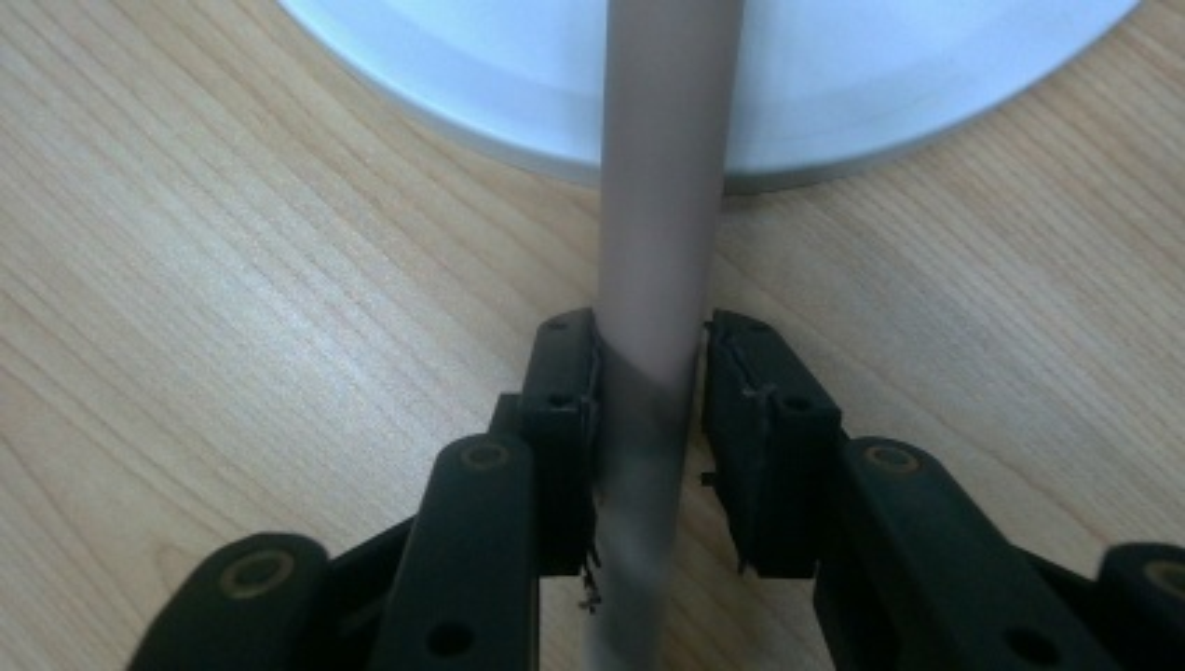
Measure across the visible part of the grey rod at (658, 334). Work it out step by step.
Real span ≈ 1.4 cm
Edges: (597, 329), (700, 338)
Apparent span = √((700 − 597)² + (338 − 329)²) = 103 px
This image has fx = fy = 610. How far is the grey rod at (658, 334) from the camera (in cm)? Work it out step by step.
Depth = focal length × real span / apparent span = 610 × 1.4 / 103 = 8.3 cm
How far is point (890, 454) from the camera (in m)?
0.069
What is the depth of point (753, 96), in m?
0.105
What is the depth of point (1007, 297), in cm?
11.4
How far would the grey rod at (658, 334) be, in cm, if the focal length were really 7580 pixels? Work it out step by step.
Depth = focal length × real span / apparent span = 7580 × 1.4 / 103 = 103.0 cm
